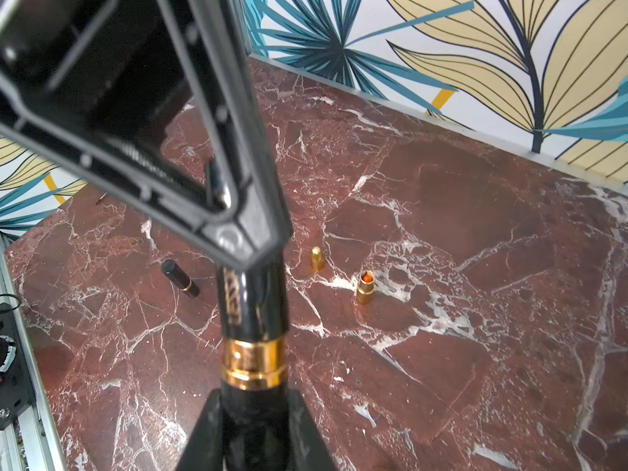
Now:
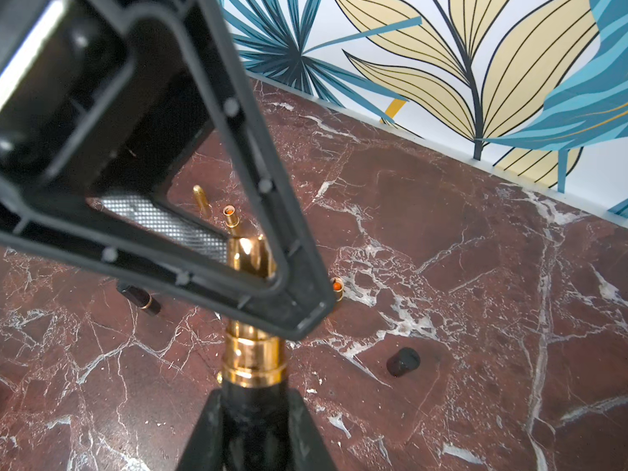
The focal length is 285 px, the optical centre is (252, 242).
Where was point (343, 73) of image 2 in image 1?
[387, 65]
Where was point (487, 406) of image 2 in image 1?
[527, 412]
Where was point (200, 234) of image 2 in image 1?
moved
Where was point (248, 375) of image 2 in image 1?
moved
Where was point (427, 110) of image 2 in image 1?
[478, 100]
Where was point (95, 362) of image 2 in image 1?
[142, 336]
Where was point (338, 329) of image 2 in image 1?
[369, 322]
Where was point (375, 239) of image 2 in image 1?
[413, 234]
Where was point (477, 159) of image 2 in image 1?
[536, 152]
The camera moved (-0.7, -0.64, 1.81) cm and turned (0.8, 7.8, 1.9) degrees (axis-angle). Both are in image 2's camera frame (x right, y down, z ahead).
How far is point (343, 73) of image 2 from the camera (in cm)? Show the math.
Same point in image 1: (387, 65)
Lens distortion: small, but non-square pixels can throw off triangulation
Estimated depth: about 52.5 cm
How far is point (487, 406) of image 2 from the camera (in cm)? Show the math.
Same point in image 1: (527, 412)
Lens distortion: small, but non-square pixels can throw off triangulation
Estimated depth: about 28.8 cm
